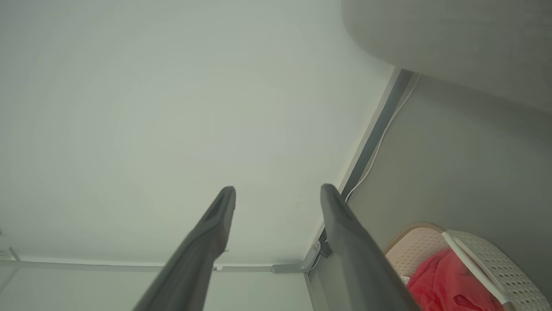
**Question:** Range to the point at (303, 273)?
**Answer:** 1052 millimetres

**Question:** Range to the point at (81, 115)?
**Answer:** 530 millimetres

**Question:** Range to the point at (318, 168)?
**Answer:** 755 millimetres

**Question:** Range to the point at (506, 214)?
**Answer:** 368 millimetres

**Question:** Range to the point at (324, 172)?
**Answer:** 768 millimetres

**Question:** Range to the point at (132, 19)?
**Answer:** 453 millimetres

